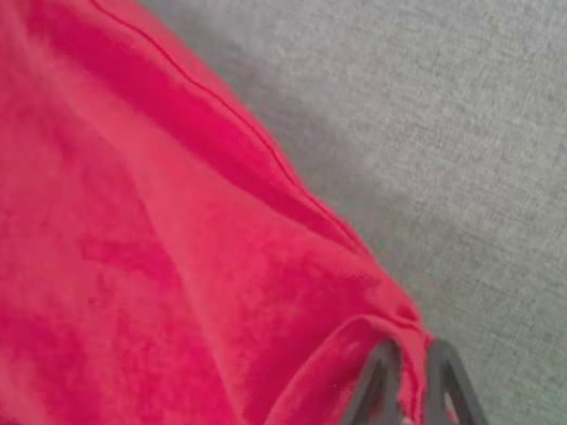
Input: The spot at pixel (x=491, y=74) is how far from the camera, in cm? Leave out the unit.
Output: 15.7
Input: How far does the spot at pixel (x=15, y=261) sit from the spot at pixel (x=448, y=258), in cm? Leave out the unit.
Output: 13.9
Input: I'd like to know which is nearer the camera: the spot at pixel (x=448, y=258) or the spot at pixel (x=15, y=261).
Output: spot at pixel (x=448, y=258)
